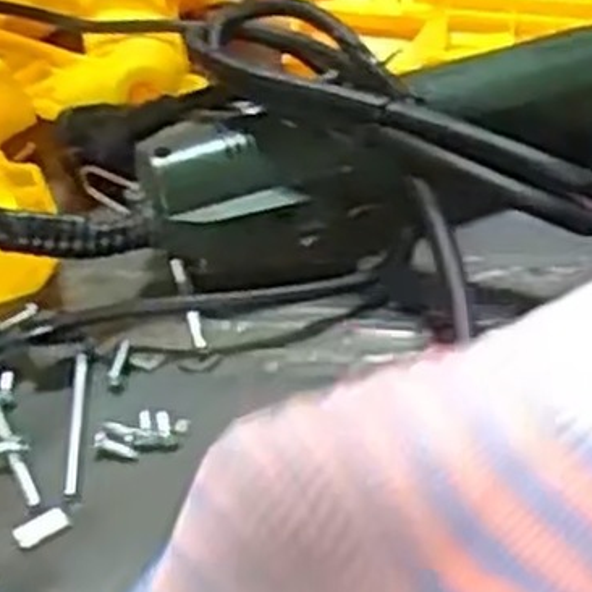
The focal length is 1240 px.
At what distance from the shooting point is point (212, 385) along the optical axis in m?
0.377

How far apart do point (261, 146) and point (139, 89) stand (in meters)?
0.081

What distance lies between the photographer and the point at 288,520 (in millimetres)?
165

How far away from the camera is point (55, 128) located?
1.582ft

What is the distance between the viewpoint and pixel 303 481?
0.166 metres

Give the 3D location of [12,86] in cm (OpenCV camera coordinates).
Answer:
(-10.9, -8.0, 46.9)

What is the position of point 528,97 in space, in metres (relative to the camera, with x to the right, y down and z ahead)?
(0.079, -0.068, 0.419)

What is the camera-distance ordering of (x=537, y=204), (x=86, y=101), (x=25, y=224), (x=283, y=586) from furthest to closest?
(x=86, y=101) > (x=25, y=224) > (x=537, y=204) > (x=283, y=586)

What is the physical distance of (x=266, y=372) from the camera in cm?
37.5

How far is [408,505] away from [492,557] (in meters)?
0.013

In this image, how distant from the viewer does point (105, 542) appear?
33.9 centimetres

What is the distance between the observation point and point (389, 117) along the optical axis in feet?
1.209

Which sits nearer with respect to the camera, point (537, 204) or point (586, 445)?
point (586, 445)

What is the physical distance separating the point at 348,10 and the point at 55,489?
0.247 metres

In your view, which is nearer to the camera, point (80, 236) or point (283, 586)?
point (283, 586)

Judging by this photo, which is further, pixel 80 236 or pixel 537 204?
pixel 80 236

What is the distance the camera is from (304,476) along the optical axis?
16.7cm

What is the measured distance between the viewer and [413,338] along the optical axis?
375mm

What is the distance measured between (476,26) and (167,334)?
191 millimetres

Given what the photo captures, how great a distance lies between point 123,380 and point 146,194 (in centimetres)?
6.2

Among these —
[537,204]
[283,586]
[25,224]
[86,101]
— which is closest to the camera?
[283,586]

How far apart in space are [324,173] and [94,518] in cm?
13.3

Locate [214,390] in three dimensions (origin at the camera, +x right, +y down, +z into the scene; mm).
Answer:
(-25, 28, 376)
